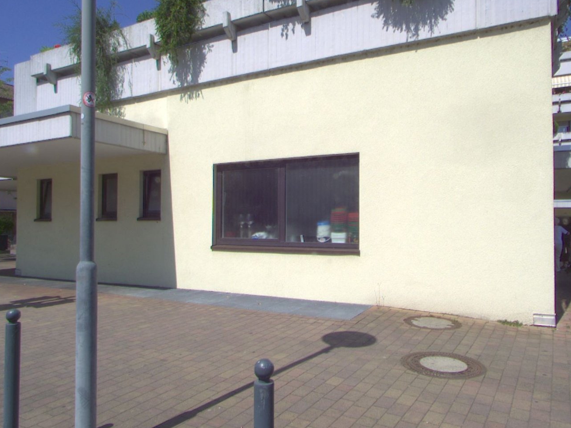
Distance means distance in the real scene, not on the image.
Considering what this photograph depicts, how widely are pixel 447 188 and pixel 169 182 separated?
5.42 metres

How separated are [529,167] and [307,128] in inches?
133

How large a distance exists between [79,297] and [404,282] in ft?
18.3

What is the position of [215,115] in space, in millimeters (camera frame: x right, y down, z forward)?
(-1326, -1803, 8323)

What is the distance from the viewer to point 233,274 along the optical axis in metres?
8.02

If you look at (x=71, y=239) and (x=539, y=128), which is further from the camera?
(x=71, y=239)

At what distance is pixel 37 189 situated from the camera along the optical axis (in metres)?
11.1

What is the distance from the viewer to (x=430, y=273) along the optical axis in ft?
20.6

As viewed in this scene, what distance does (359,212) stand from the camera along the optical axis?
22.3ft

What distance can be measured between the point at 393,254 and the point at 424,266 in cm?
49

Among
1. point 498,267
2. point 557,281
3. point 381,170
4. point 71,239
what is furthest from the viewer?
point 71,239

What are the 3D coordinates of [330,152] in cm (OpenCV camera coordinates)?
(75, -97, 711)

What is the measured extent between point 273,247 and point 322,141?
197cm

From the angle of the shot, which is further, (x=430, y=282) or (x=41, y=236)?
(x=41, y=236)

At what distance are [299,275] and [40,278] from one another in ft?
22.1

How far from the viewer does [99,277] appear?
983 centimetres

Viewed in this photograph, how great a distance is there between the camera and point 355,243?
6.96 meters

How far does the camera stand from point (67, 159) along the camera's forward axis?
10108 mm

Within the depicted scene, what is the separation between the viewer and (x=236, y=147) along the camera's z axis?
8050mm

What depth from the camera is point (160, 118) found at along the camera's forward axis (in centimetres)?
908

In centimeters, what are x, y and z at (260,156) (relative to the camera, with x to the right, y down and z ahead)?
(-44, -98, 780)

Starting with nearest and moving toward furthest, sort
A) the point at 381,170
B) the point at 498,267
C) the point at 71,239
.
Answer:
the point at 498,267, the point at 381,170, the point at 71,239
